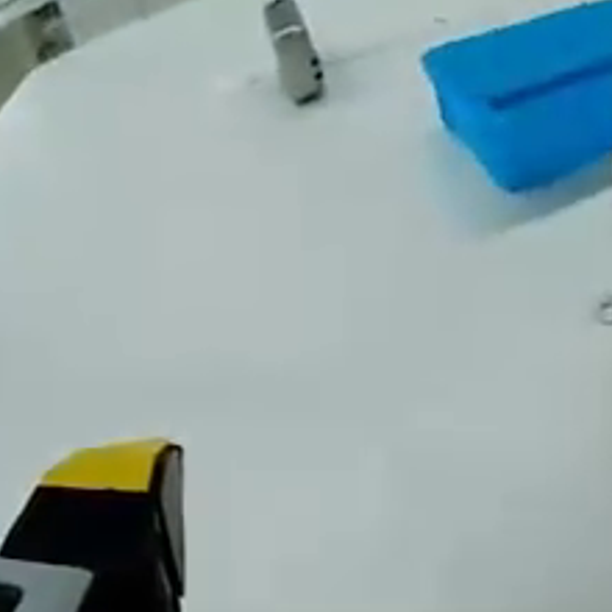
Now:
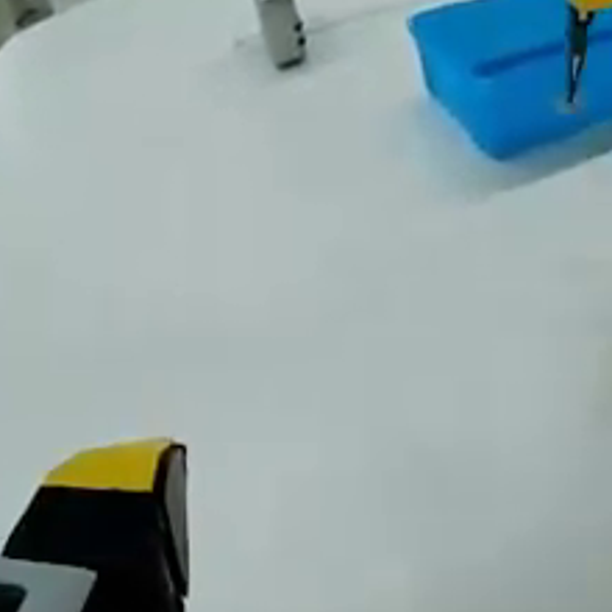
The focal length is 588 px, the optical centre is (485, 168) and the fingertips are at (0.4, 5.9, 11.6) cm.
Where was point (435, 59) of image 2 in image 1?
[450, 93]
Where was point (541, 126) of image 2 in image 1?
[555, 158]
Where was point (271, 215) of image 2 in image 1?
[290, 250]
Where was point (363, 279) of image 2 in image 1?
[381, 313]
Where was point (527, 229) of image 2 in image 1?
[542, 261]
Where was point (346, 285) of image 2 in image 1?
[364, 318]
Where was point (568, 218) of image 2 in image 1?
[583, 249]
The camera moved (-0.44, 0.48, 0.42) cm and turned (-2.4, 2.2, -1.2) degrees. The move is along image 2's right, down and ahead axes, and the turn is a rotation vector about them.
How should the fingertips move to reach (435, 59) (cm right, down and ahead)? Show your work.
Match in image 1: (450, 93)
Lens distortion: small
Without the rotation = (450, 93) rotated by (2.4, -2.2, 1.2) degrees = (429, 67)
Shift in y = 67 - 59 = 8 px, too small to triangulate
Depth by eye ~ 35.1 cm
Right of the camera = (x - centre x) * depth / focal length = (435 - 485) * 35.1 / 588 = -3.0 cm
Down from the camera = (y - centre y) * depth / focal length = (59 - 168) * 35.1 / 588 = -6.5 cm
Offset = (right, down, depth) - fingertips = (-3.0, -6.5, 35.1) - (0.4, 5.9, 11.6) = (-3.4, -12.4, 23.5) cm
Between the fingers? no
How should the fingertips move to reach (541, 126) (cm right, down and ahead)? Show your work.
Match in image 1: (555, 158)
Lens distortion: small
Without the rotation = (555, 158) rotated by (2.4, -2.2, 1.2) degrees = (533, 135)
Shift in y = 135 - 126 = 9 px, too small to triangulate
Depth by eye ~ 33.4 cm
Right of the camera = (x - centre x) * depth / focal length = (541 - 485) * 33.4 / 588 = 3.2 cm
Down from the camera = (y - centre y) * depth / focal length = (126 - 168) * 33.4 / 588 = -2.4 cm
Offset = (right, down, depth) - fingertips = (3.2, -2.4, 33.4) - (0.4, 5.9, 11.6) = (2.8, -8.3, 21.8) cm
Between the fingers? no
